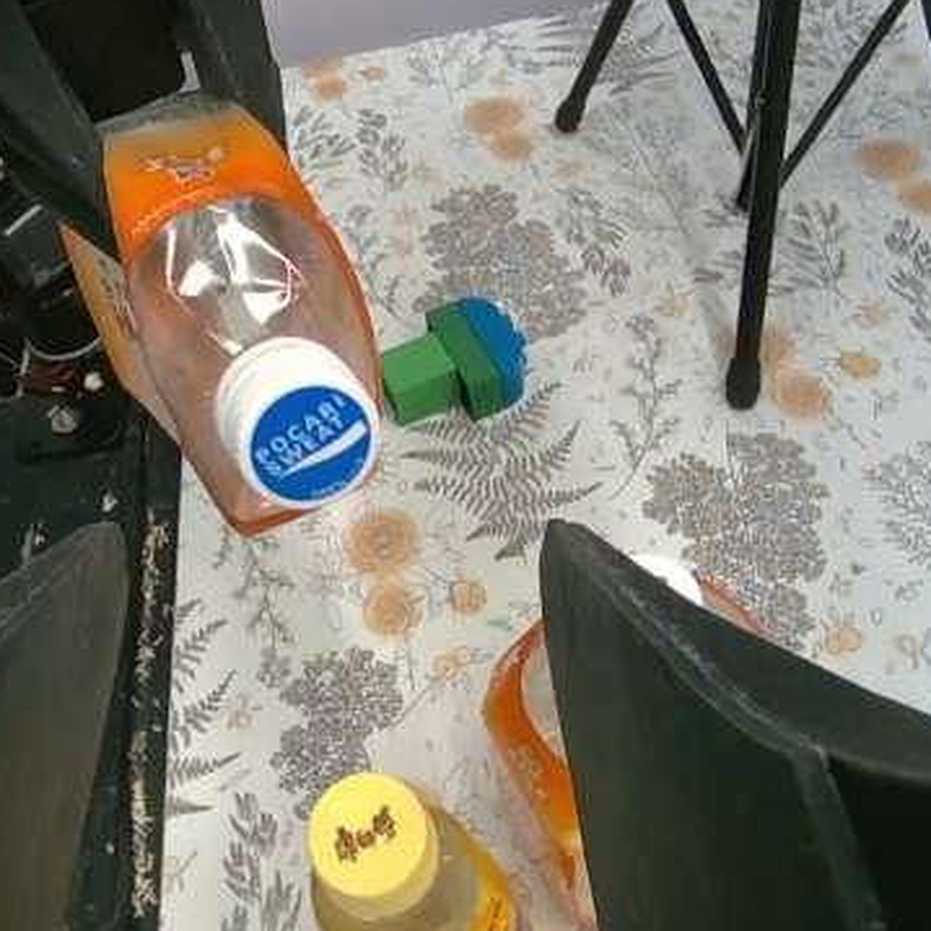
- How wide does the white cap at pixel (299, 424) measure?
- approximately 2.8 cm
- From where this photo was taken, how far away is the orange bottle at pixel (229, 302)?
- approximately 22.3 cm
- Distance from camera: which is greater, the white cap at pixel (299, 424) or the yellow cap at pixel (374, 846)?
- the yellow cap
- will need to grip the yellow cap at pixel (374, 846), how wide is it
- approximately 2.8 cm
- how far away is the orange bottle at pixel (229, 302) from the yellow cap at pixel (374, 846)
- approximately 13.0 cm
